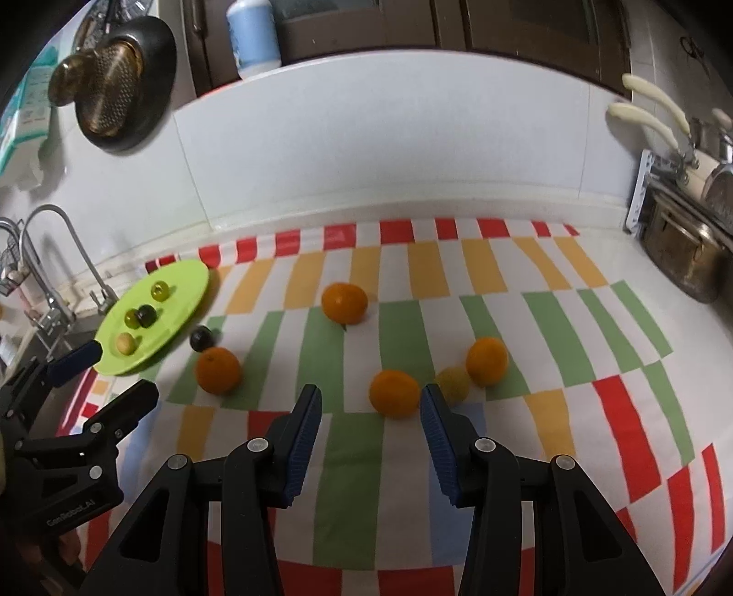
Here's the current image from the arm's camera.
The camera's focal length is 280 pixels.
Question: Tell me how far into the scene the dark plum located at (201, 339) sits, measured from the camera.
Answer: 241 millimeters.

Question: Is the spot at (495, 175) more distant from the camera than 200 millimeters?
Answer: Yes.

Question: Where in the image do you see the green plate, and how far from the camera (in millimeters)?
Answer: (183, 293), 327 millimeters

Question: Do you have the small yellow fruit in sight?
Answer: Yes.

